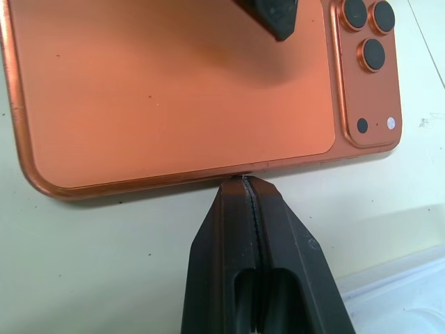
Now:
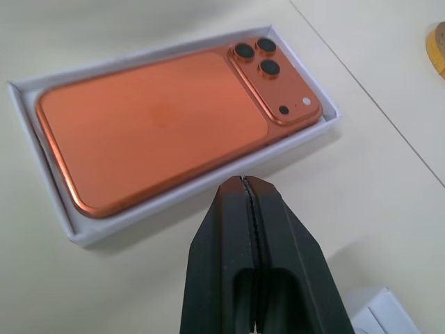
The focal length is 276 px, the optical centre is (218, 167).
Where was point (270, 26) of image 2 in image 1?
out of view
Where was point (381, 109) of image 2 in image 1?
out of view
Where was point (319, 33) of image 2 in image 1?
out of view
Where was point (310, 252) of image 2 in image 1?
on the gripper
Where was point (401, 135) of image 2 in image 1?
out of view
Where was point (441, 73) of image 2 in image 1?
out of view
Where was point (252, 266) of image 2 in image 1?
on the gripper
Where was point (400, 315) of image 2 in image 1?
out of view
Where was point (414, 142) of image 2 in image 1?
out of view
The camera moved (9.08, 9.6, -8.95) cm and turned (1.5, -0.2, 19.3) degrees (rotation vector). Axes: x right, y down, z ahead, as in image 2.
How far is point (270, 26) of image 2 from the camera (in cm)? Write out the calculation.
Same point in image 1: out of view, so can't triangulate
Estimated depth ≈ 24.1 cm
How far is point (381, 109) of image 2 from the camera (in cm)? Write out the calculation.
Same point in image 1: out of view, so can't triangulate
Estimated depth ≈ 23.7 cm
